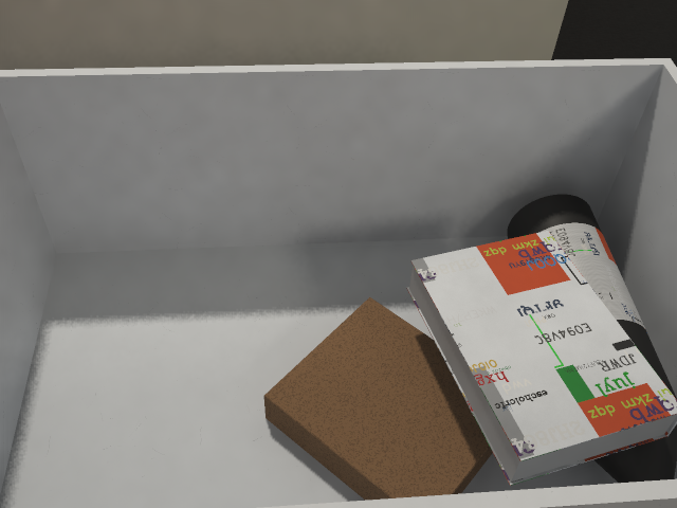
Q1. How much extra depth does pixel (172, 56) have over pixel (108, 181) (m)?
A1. Pixel (172, 56) is more remote from the camera than pixel (108, 181) by 0.343m.

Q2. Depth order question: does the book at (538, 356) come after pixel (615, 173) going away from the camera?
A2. no

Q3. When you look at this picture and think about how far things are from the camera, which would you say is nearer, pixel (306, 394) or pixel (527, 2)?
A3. Comparing how far pixel (306, 394) and pixel (527, 2) are from the camera, the nearer is pixel (306, 394).

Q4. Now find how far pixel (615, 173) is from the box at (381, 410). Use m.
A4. Between the box at (381, 410) and pixel (615, 173), the distance is 0.354m.

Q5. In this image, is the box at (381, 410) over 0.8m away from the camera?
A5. no

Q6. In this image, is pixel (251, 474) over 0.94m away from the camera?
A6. no

